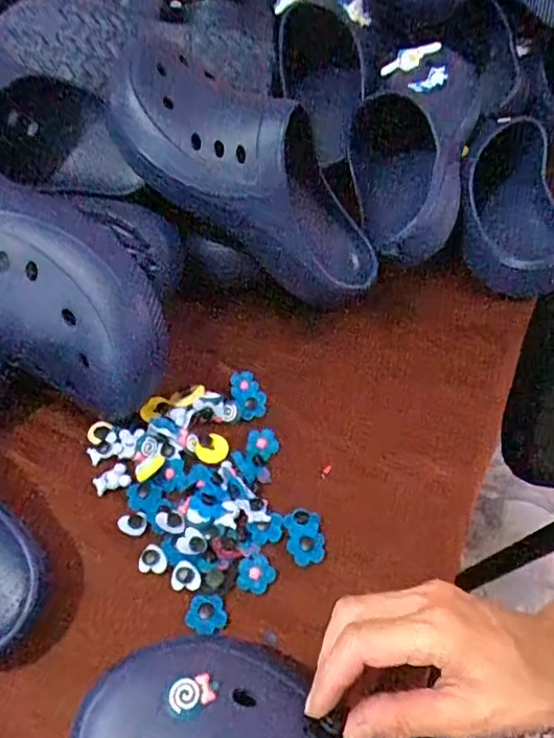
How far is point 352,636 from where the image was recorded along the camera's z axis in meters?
0.281

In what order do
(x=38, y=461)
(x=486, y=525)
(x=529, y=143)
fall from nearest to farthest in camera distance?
(x=38, y=461)
(x=529, y=143)
(x=486, y=525)

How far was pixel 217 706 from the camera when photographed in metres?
0.283

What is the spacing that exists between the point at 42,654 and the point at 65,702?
34mm

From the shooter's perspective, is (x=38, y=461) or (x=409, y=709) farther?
(x=38, y=461)

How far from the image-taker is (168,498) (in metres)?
0.429

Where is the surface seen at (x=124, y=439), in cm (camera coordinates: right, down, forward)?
(-11.8, 5.5, 46.2)

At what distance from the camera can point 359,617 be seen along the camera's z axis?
0.967ft

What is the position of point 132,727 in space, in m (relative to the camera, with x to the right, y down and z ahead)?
(-0.067, 0.166, 0.275)

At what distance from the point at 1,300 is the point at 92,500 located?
0.528 feet

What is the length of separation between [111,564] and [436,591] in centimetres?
22.3

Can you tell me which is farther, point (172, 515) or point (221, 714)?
point (172, 515)

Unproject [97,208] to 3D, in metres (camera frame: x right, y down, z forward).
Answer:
(-0.163, -0.146, 0.538)

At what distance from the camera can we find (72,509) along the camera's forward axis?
0.438 metres

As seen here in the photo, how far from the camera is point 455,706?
0.921 feet

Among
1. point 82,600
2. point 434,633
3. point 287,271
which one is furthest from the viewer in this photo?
point 287,271

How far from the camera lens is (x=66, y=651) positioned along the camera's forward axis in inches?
14.65

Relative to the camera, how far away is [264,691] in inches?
11.69

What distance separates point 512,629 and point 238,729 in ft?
0.457

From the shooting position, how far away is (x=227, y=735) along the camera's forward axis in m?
0.275

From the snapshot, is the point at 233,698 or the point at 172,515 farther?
the point at 172,515

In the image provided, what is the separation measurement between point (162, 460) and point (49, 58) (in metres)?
0.421

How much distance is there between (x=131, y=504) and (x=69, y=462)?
0.073 m
